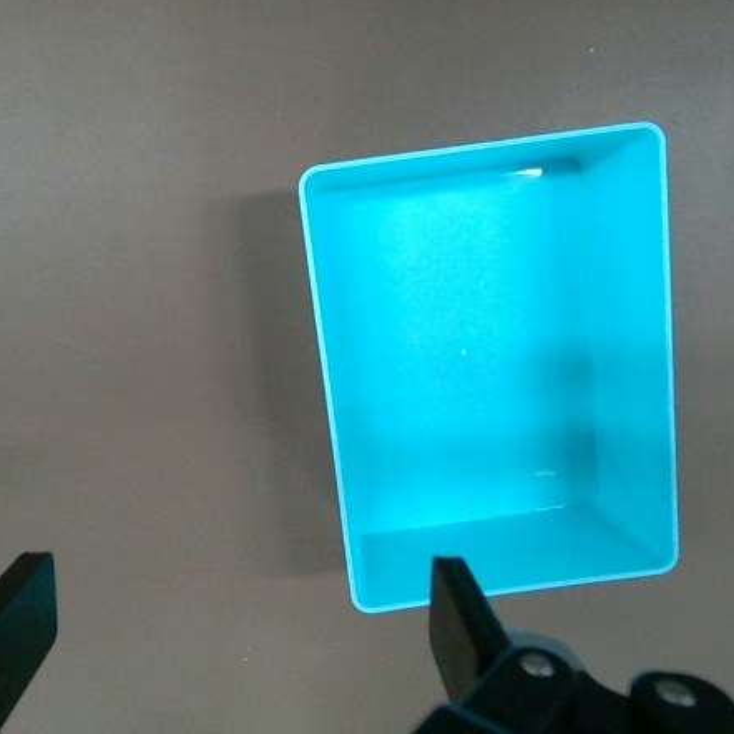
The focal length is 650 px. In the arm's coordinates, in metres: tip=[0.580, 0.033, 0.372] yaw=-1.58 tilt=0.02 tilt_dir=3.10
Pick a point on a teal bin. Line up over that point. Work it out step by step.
Teal bin: pixel (492, 278)
Going straight down, the gripper lands at: (274, 348)
Offset right in the image ≈ 0.177 m
Offset up in the image ≈ 0.056 m
Image right, in the arm's axes = (cos(yaw), sin(yaw)) = (cos(-1.58), sin(-1.58)) = (-0.009, -1.000)
Image up, in the arm's axes = (-sin(yaw), cos(yaw)) = (1.000, -0.009)
Move = offset right * image right + offset up * image up = 0.177 * (-0.009, -1.000) + 0.056 * (1.000, -0.009) = (0.054, -0.178) m
Goal = tip + move = (0.580, 0.033) + (0.054, -0.178) = (0.634, -0.145) m
Distance to move = sqrt(0.054^2 + (-0.178)^2) = 0.186 m
Lined up already (within 0.02 m)? 0.186 >= 0.02, so no
